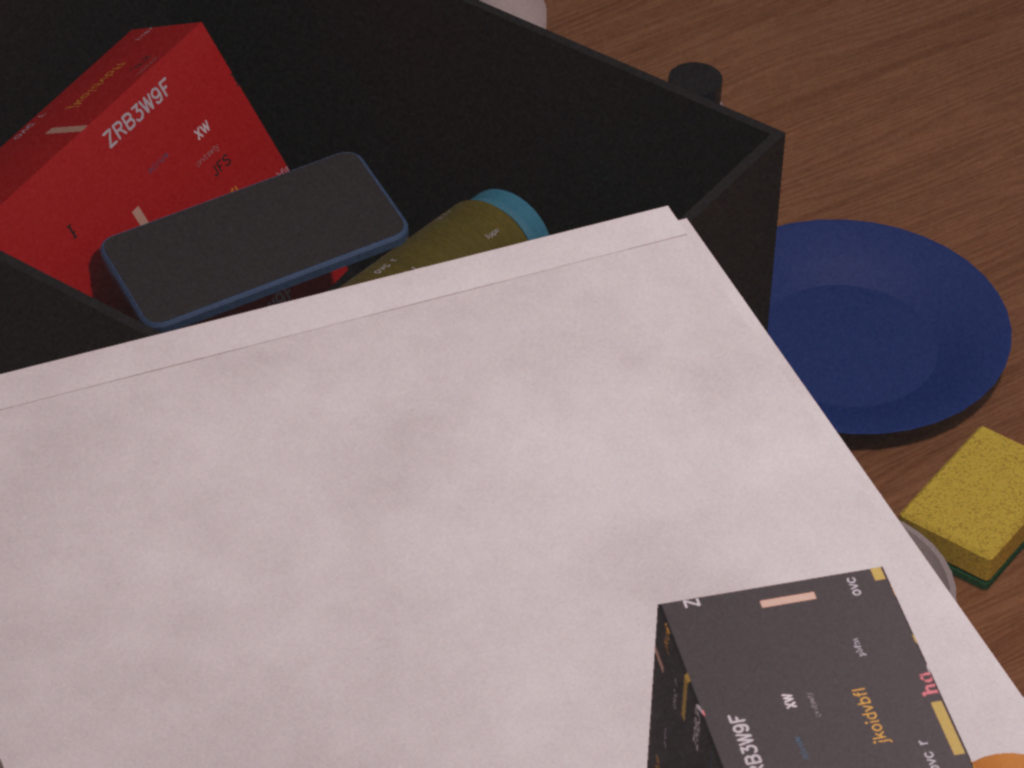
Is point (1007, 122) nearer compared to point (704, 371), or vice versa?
point (704, 371)

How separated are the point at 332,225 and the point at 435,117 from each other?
12.5 cm

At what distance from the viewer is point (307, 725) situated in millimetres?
911

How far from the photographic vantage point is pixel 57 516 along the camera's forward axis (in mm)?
973

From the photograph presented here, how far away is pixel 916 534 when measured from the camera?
1627 millimetres

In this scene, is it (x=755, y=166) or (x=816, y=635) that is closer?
(x=816, y=635)

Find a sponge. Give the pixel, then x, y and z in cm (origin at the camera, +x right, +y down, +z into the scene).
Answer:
(975,508), at (24.0, 6.4, 164.4)

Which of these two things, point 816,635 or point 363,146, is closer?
point 816,635

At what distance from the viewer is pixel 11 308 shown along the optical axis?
4.907 feet

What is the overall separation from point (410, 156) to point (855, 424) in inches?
11.08

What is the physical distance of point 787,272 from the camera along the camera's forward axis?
1.805m

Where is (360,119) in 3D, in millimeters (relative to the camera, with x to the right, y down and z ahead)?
(-83, -145, 1738)

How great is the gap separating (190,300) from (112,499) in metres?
0.598

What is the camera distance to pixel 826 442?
100.2 cm

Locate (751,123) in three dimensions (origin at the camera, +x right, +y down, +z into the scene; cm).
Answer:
(11.8, -12.8, 156.3)

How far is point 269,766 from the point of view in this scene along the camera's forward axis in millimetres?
900

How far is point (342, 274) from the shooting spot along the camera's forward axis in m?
1.727

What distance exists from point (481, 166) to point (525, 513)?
0.740 meters
